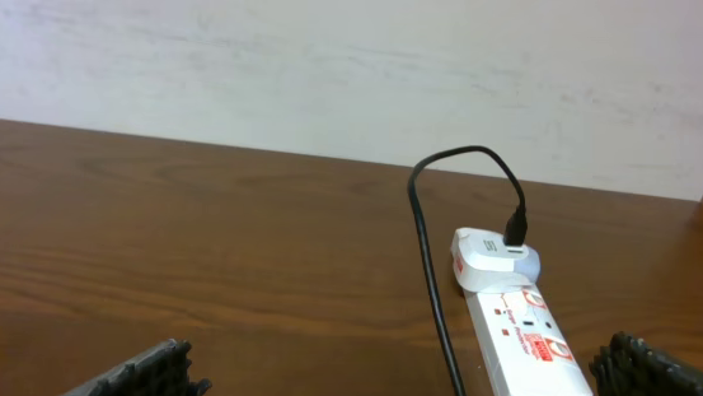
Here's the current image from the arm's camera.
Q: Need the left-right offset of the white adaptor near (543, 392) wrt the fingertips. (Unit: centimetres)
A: 10.3 cm right.
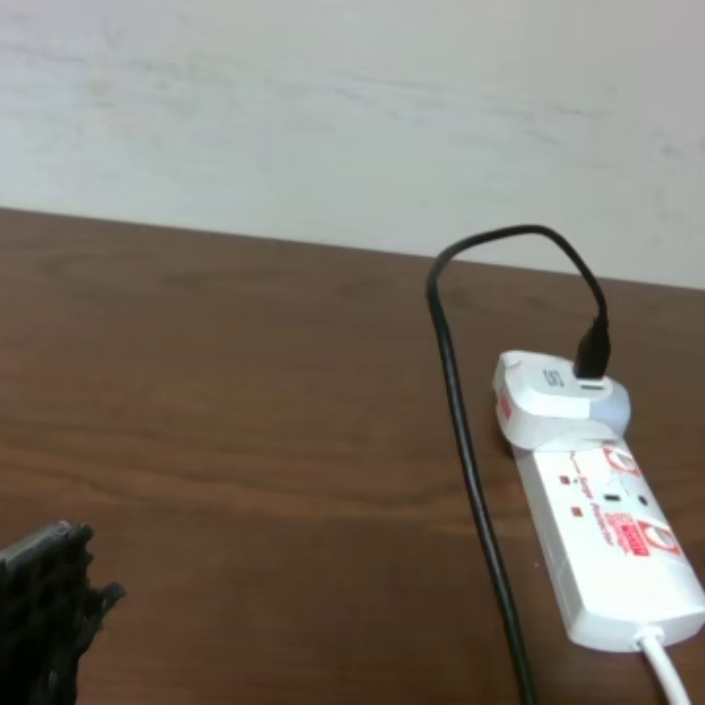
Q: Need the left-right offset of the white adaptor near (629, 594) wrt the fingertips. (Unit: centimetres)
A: 10.2 cm right.
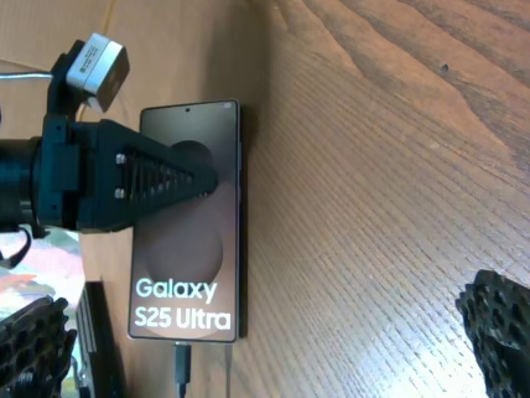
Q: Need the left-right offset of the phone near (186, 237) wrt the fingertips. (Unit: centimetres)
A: 4.3 cm left.
